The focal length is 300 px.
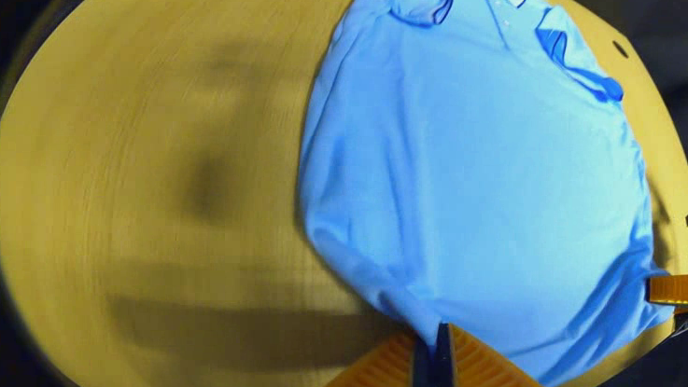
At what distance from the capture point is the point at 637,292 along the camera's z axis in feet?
0.521

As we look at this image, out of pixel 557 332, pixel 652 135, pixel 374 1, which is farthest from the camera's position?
pixel 652 135

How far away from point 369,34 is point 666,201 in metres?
0.461

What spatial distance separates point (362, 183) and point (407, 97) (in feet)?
0.263

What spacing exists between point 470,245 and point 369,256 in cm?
6.6

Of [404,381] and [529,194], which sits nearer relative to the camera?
[404,381]

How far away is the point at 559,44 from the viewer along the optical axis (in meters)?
0.242

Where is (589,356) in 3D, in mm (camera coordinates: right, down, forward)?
(182, 155, 143)

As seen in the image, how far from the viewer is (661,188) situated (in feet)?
0.787

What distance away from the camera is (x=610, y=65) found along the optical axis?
1.016 ft

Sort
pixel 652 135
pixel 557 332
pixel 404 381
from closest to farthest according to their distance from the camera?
pixel 404 381, pixel 557 332, pixel 652 135

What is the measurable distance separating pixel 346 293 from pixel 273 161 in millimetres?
93

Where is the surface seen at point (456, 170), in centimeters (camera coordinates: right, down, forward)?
(7.2, -1.8, 18.4)

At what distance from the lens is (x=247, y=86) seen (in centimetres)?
18.4

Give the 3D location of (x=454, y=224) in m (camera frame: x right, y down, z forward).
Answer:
(0.067, 0.022, 0.172)

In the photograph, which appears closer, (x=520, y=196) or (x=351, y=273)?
(x=351, y=273)

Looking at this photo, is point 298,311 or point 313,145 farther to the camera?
point 313,145

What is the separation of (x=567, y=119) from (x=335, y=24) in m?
0.239

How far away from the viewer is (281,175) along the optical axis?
0.170 meters

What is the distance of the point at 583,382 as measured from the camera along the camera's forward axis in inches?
5.61

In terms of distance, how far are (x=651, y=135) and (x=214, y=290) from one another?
0.586 m

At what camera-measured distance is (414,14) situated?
8.86 inches

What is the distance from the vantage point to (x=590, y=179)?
0.205 m
